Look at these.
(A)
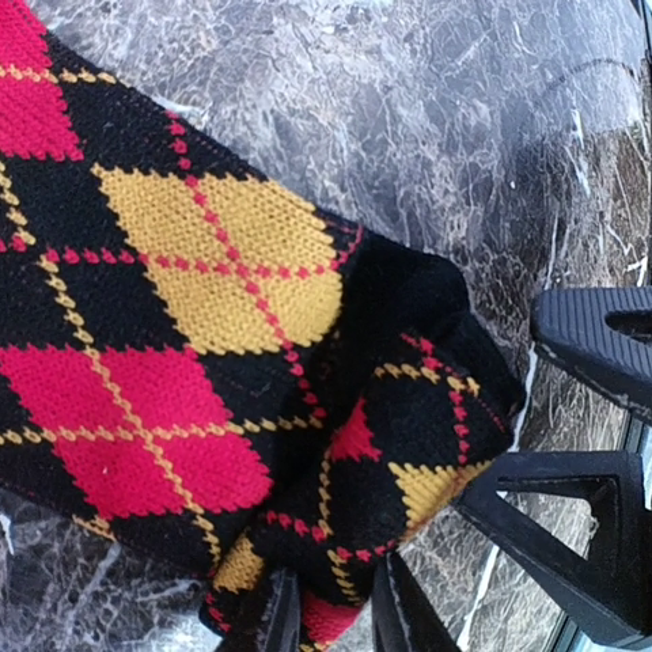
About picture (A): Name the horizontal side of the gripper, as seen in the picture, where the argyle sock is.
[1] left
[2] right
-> 1
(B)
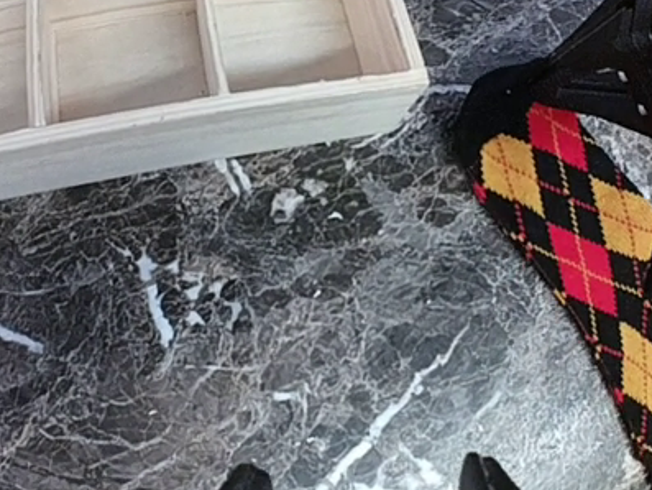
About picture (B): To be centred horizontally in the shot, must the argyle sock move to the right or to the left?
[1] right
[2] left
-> 2
